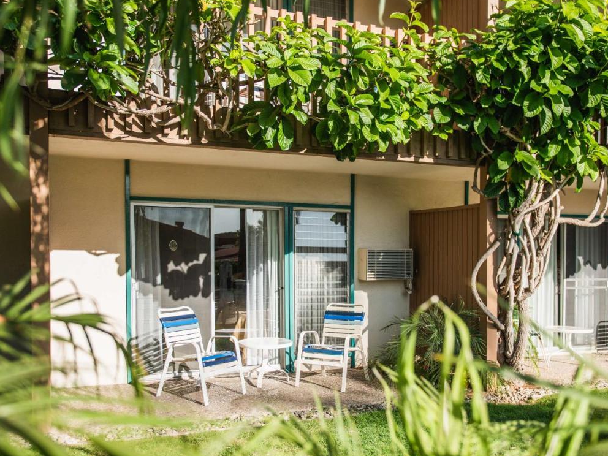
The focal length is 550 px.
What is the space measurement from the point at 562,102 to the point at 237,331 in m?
4.53

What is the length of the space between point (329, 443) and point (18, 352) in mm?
649

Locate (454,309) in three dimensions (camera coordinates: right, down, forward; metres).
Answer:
(1.90, 1.03, 6.98)

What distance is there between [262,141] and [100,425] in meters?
4.57

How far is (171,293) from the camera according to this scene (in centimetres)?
662

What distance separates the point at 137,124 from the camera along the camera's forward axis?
4.88m

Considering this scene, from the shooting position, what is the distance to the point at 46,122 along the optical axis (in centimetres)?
442

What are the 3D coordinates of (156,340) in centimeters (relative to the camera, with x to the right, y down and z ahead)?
(-179, 136, 654)

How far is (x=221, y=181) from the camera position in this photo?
22.4ft

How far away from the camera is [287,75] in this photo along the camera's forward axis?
474 centimetres

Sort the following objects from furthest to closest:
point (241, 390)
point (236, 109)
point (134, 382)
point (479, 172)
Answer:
point (479, 172)
point (241, 390)
point (236, 109)
point (134, 382)

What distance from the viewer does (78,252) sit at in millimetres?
6106

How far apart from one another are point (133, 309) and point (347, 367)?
9.42 feet

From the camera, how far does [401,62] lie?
5264 mm

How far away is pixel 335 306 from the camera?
282 inches

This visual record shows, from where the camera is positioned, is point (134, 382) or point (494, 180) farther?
point (494, 180)

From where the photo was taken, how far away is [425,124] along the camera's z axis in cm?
549

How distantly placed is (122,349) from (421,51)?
504cm

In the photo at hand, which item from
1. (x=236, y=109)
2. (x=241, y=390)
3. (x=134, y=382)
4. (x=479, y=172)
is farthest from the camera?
(x=479, y=172)

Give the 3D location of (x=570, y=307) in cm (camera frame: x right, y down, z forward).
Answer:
(421, 127, 878)

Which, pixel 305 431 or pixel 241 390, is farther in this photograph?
pixel 241 390

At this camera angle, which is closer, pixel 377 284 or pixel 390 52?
pixel 390 52

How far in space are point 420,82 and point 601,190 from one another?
2.73 meters
